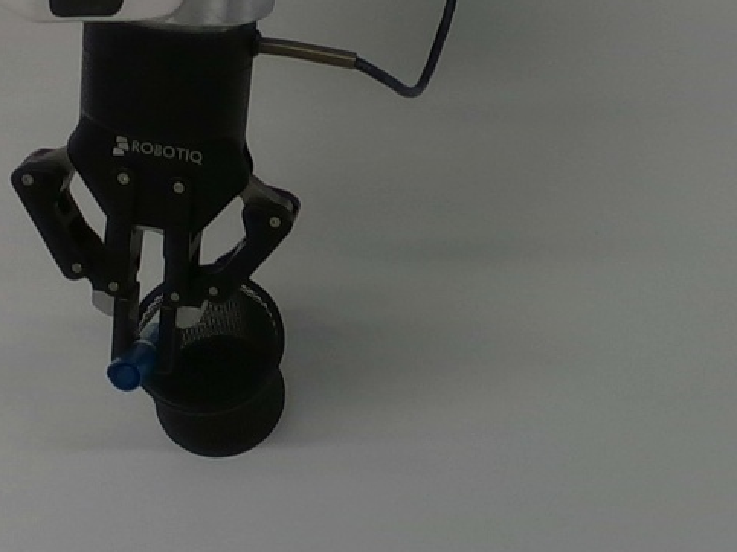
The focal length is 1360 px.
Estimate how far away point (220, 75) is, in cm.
58.1
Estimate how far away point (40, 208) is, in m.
0.626
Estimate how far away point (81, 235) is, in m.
0.652
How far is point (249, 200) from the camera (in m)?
0.624
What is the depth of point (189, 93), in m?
0.576
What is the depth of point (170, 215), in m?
0.616
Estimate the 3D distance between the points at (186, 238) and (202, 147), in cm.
4.3
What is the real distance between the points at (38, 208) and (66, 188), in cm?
1.5
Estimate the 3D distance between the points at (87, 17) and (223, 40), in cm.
5.9
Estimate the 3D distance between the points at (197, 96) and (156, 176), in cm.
5.5
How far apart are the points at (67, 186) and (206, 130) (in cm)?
8.4
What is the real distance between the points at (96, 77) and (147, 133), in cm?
3.3
